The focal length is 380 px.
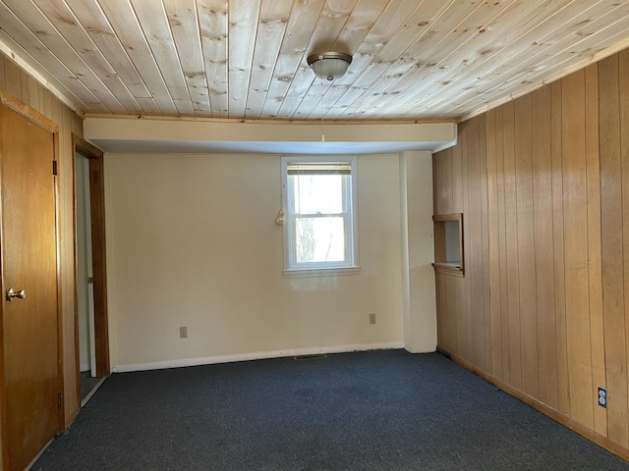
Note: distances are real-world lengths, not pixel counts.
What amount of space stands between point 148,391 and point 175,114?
2.35m

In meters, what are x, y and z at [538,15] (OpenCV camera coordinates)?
(1.04, -1.02, 1.77)

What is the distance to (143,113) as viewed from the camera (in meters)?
3.11

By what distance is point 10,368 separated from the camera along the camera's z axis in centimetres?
196

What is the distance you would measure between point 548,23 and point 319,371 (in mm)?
3082

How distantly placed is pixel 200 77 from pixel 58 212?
1304mm

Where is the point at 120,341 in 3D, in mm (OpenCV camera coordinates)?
(-1898, 1043, 3729)

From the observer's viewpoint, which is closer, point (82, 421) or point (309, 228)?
point (82, 421)

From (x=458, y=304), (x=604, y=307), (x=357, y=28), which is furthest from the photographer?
(x=458, y=304)

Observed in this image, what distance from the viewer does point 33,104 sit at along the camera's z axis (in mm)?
2260

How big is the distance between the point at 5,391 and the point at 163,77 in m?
1.92

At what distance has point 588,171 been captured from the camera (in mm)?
2320

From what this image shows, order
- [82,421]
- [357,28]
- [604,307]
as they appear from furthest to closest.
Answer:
[82,421], [604,307], [357,28]

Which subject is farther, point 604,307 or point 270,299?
point 270,299

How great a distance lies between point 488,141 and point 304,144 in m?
1.60

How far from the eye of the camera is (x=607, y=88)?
7.15 ft

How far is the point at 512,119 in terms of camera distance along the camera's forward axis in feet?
9.49

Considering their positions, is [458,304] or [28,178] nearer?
[28,178]

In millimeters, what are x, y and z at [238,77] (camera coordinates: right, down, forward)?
(-480, -999, 2400)

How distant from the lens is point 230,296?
154 inches

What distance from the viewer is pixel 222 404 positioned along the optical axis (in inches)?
116

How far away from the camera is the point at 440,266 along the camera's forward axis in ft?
12.8

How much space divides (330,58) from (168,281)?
8.90ft
